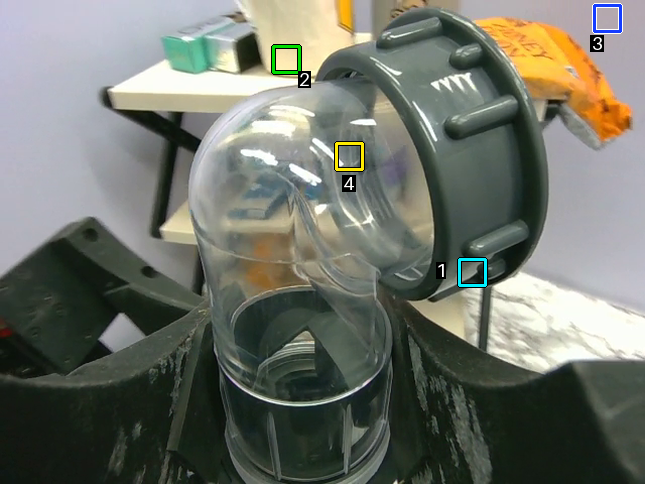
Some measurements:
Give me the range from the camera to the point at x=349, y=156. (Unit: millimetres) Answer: About 85 mm.
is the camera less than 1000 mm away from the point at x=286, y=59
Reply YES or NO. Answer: YES
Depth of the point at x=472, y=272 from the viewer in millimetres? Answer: Around 93 mm.
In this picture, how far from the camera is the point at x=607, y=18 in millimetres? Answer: Close to 504 mm.
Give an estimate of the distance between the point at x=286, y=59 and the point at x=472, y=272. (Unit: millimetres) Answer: Roughly 406 mm in a straight line.
